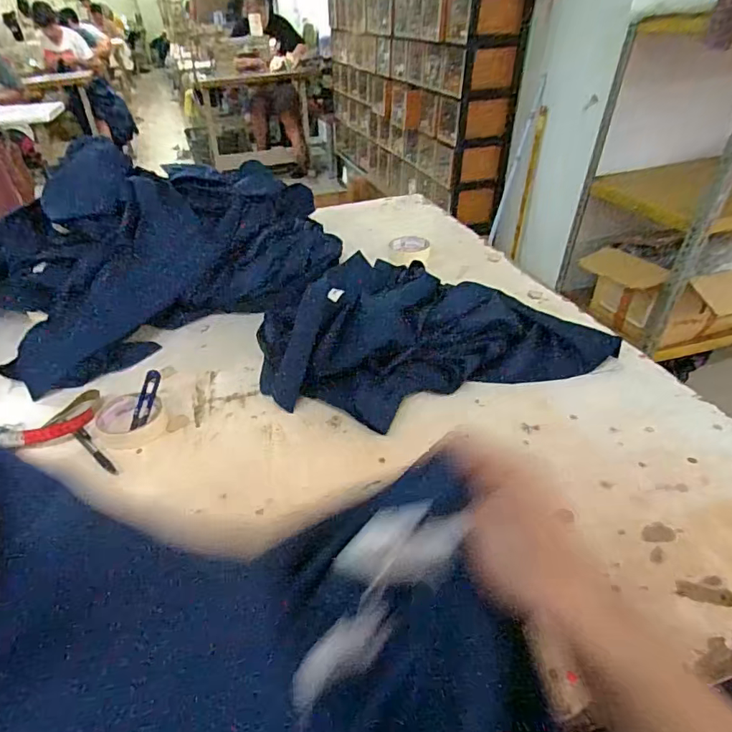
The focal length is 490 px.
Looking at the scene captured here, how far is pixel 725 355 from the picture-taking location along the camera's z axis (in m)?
2.175

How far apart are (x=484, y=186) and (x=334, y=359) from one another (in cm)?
197.9

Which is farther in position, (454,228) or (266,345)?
(454,228)

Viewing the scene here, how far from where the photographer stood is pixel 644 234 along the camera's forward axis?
65.19 inches

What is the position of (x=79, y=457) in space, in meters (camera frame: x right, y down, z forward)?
(-0.347, 0.113, 0.562)

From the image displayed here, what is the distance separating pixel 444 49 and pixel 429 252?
1561mm

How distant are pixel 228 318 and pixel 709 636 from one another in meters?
0.743

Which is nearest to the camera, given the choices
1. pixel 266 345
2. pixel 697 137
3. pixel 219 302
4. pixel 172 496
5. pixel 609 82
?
pixel 172 496

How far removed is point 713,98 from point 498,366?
1198 mm

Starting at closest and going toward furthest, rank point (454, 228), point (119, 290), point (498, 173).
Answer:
point (119, 290)
point (454, 228)
point (498, 173)

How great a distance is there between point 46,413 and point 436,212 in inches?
35.51

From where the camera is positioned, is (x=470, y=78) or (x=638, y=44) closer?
(x=638, y=44)

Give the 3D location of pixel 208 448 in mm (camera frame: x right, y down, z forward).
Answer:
(-196, 105, 587)

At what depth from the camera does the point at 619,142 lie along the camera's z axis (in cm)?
169.2

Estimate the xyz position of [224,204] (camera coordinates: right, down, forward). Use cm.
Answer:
(-27.1, -29.6, 95.4)

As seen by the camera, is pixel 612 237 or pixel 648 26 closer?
pixel 648 26

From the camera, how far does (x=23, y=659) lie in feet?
0.800

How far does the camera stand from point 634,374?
0.675 m

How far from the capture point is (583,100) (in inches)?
71.42

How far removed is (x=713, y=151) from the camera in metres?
1.417

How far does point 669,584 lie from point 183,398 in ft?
1.928

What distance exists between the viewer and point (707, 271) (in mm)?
1630

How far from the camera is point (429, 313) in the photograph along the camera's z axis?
691 mm
